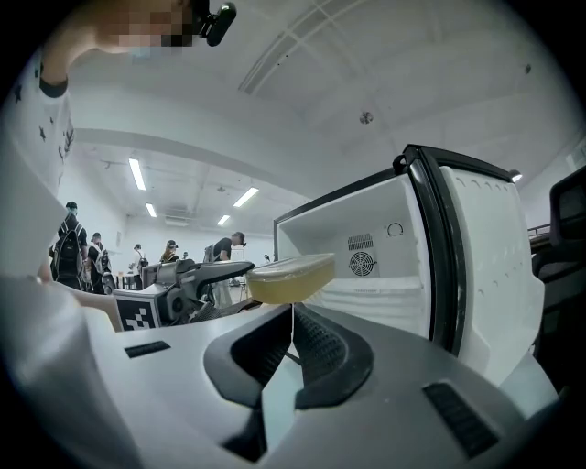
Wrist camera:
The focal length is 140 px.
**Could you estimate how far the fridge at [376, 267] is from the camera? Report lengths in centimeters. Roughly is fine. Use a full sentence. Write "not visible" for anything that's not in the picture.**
The distance from the camera to the fridge at [376, 267] comes out to 38 cm.

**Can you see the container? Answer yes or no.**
Yes.

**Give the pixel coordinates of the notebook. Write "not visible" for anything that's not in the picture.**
not visible

